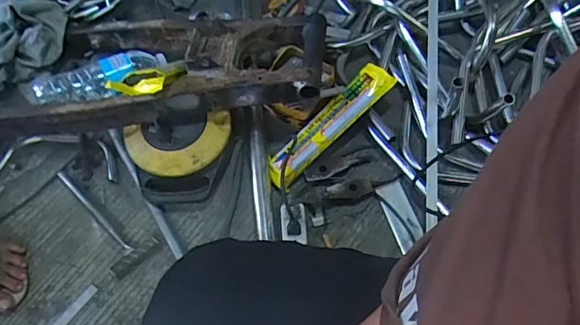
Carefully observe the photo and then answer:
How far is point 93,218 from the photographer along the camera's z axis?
3.005ft

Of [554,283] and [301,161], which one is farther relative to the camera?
[301,161]

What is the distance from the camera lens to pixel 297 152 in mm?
891

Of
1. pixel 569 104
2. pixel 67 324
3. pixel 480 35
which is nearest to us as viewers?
pixel 569 104

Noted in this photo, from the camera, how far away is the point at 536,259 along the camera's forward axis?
7.72 inches

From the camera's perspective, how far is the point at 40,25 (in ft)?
3.293

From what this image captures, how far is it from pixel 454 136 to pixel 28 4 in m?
0.865

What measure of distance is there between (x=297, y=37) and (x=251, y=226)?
0.373m

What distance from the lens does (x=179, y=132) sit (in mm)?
892

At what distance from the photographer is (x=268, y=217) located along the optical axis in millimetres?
869

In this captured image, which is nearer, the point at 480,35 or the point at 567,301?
the point at 567,301

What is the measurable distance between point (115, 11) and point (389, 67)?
637 millimetres

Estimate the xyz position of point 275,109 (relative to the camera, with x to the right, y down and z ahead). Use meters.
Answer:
(-0.026, -0.099, 0.920)

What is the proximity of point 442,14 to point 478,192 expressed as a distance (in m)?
0.873

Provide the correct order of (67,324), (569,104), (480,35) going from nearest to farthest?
(569,104) → (67,324) → (480,35)

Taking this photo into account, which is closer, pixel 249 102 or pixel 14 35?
pixel 249 102

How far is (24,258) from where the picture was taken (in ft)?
2.894

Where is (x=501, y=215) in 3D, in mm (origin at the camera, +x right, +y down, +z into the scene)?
(95, 24, 210)

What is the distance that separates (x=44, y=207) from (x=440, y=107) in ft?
2.579

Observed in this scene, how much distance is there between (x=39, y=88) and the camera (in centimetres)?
94.4

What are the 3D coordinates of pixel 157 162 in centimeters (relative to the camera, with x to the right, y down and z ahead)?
(-23.9, 0.2, 88.0)

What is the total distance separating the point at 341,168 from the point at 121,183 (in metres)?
0.430

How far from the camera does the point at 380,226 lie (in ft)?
2.870
